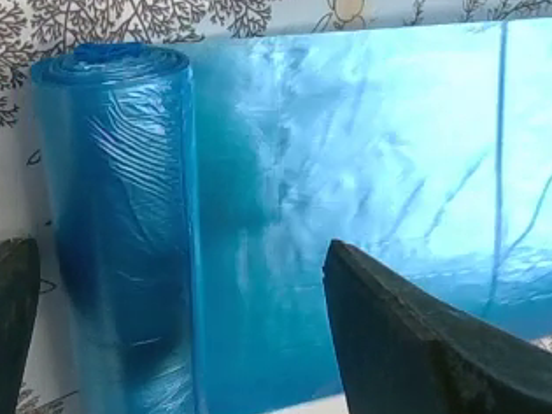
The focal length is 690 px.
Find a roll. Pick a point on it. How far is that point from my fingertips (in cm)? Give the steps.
Where the fingertips would meet: at (179, 259), depth ~ 14.9 cm
Roll: at (113, 100), depth ~ 12.1 cm
Ahead = object depth - fingertip depth = 12.1 - 14.9 = -2.8 cm
Right of the fingertips ~ -1.1 cm
Down from the fingertips ~ -3.1 cm
Distance = sqrt(ahead**2 + right**2 + down**2) = sqrt((-2.8)**2 + (-1.1)**2 + (-3.1)**2) = 4.3 cm
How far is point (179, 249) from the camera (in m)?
0.138
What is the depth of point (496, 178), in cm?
21.3
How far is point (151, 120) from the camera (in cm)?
12.5
